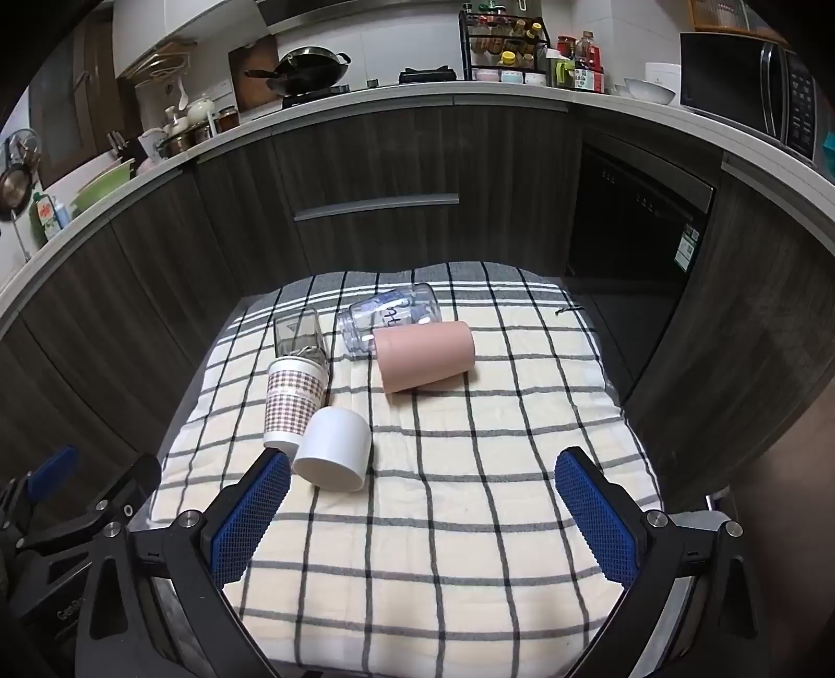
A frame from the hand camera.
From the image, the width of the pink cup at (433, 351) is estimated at 0.065 m.
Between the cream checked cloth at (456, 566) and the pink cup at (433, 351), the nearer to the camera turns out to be the cream checked cloth.
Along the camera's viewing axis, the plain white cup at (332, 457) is 0.257 m out.
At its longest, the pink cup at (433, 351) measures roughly 0.107 m.
